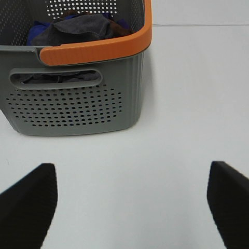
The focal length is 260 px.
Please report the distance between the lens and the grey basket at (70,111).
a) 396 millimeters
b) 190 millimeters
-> a
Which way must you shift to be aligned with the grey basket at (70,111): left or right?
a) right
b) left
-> b
